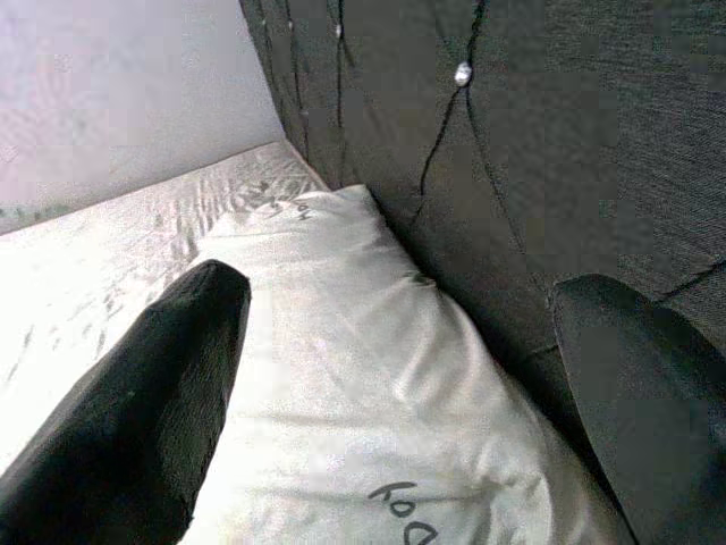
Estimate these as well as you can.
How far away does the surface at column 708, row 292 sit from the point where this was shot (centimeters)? ~23.4cm
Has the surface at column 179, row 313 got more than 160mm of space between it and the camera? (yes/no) no
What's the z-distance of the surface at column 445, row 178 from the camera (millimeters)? ~471mm
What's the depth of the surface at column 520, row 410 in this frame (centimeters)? ~33.8cm
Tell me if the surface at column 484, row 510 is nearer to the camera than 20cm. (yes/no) no
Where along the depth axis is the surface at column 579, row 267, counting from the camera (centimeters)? ~32.3cm
